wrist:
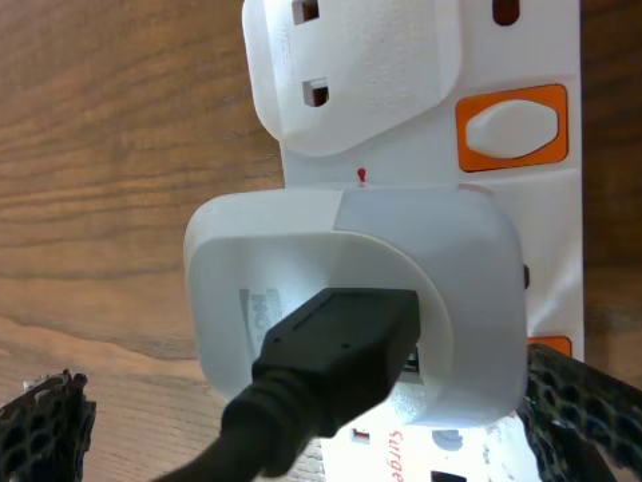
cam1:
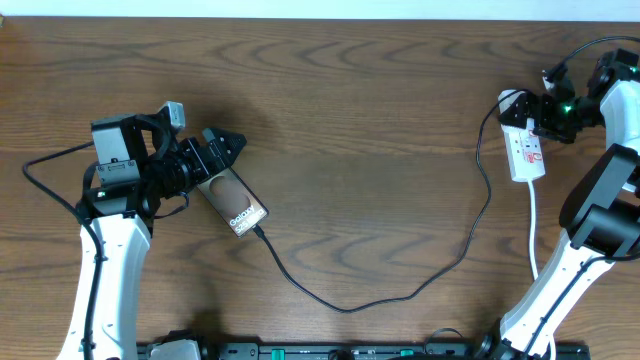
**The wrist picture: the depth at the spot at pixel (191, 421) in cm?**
18.2

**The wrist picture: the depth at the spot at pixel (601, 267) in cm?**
11.2

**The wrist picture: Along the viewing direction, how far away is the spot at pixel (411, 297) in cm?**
6.7

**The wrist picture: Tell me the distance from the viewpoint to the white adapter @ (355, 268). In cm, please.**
7.2

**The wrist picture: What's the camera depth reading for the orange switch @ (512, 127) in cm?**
9.1

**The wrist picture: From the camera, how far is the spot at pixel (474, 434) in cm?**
10.8

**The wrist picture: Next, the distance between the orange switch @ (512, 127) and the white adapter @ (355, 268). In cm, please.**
4.7

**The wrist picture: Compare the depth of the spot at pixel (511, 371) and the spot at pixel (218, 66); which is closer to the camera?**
spot at pixel (511, 371)

